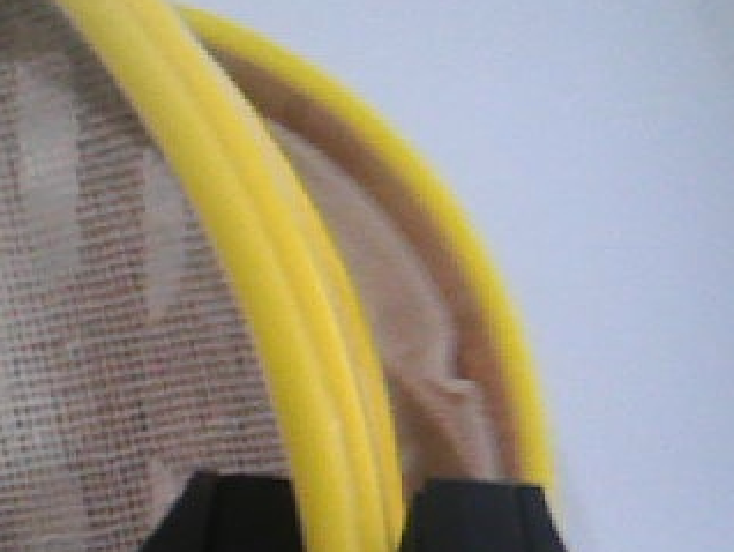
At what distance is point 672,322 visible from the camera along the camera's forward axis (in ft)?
1.003

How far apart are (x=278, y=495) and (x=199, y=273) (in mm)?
31

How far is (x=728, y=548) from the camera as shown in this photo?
291 millimetres

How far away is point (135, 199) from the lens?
0.430 ft

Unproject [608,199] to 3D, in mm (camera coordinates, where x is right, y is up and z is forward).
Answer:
(66, 21, 313)

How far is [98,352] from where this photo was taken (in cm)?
13.4

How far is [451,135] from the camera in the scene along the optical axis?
0.310 meters

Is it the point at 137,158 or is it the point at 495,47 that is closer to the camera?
the point at 137,158

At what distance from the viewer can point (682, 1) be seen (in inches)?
13.12

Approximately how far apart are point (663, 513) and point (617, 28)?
137 millimetres

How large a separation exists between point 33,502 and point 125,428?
15mm

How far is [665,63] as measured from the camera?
32.7 centimetres

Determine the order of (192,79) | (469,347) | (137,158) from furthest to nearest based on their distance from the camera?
(469,347), (137,158), (192,79)

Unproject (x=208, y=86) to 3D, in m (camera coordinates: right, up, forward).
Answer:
(-0.014, 0.017, 0.099)

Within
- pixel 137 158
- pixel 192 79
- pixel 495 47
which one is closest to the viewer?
pixel 192 79

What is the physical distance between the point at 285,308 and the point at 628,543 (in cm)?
21.5

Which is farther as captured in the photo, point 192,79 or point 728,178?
point 728,178

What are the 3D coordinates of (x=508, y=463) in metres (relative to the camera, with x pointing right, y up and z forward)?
(0.031, -0.041, 0.247)

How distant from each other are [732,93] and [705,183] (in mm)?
30

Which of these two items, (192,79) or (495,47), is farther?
(495,47)

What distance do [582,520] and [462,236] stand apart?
0.278 ft

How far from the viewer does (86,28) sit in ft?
0.325

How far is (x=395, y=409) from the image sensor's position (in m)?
0.251
